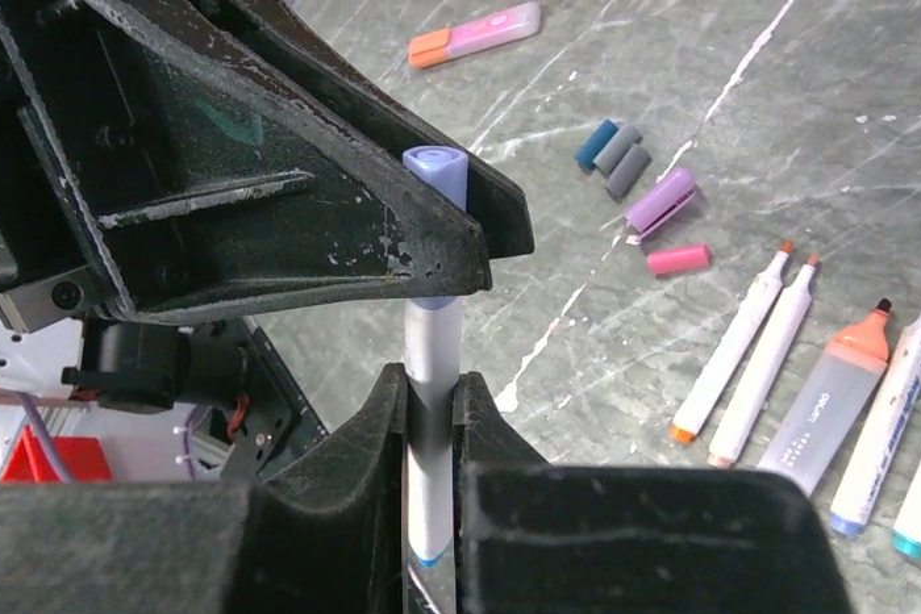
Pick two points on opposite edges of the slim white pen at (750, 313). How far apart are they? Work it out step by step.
True size ≈ 11.1 cm
Opposite edges: (677, 439), (792, 243)
Apparent size = √((792 - 677)² + (439 - 243)²) = 227 px
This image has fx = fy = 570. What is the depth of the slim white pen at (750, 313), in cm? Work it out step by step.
Distance from the camera = focal length · true size / apparent size = 570 · 11.1 / 227 = 27.9 cm
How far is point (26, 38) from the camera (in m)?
0.10
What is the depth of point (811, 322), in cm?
26.9
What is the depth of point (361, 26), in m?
0.54
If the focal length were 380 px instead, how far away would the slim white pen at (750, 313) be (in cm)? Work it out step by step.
Distance from the camera = focal length · true size / apparent size = 380 · 11.1 / 227 = 18.6 cm
